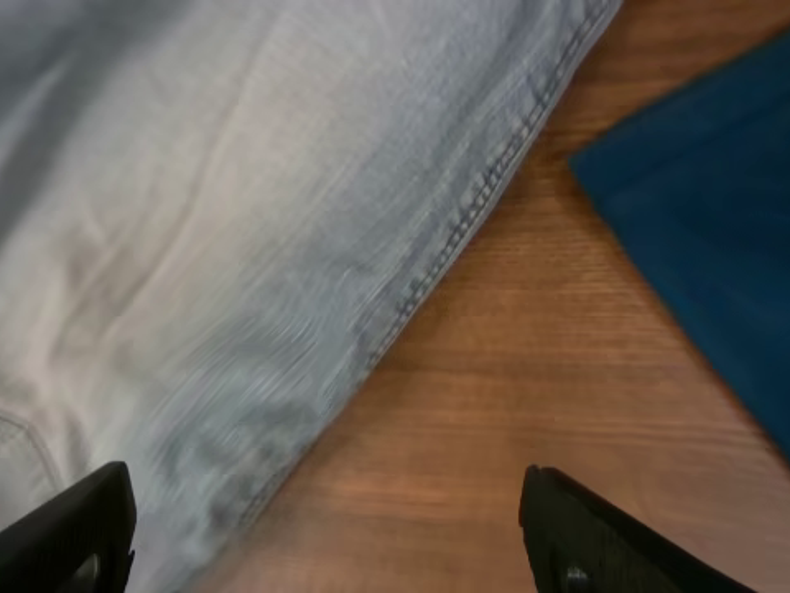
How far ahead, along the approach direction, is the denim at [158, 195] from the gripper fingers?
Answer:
6 inches.
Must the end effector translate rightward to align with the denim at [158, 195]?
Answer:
No.
